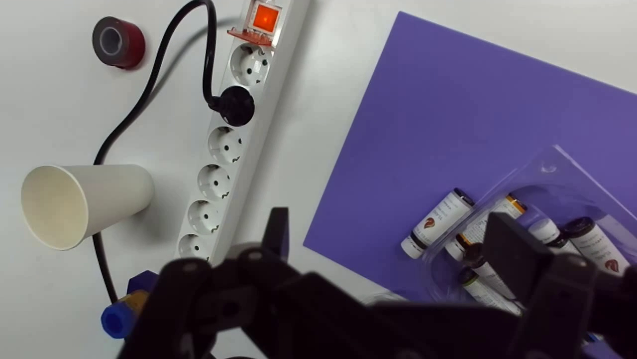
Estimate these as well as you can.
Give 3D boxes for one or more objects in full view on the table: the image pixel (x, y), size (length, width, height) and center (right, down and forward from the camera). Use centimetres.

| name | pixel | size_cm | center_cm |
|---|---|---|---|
| red tape roll | [118, 43] | [5.1, 5.0, 2.4] | [-22.4, -15.4, 41.7] |

